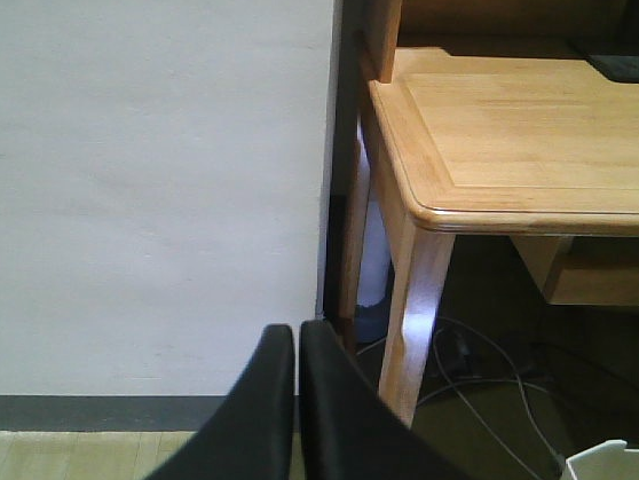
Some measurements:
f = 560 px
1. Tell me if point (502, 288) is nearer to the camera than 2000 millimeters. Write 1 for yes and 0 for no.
1
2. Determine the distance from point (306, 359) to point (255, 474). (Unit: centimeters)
3.5 centimeters
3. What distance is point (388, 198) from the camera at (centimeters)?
62.2 centimeters
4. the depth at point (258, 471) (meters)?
0.068 meters
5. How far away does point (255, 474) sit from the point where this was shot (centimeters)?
6.7 centimeters
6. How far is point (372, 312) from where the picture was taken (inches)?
53.0 inches
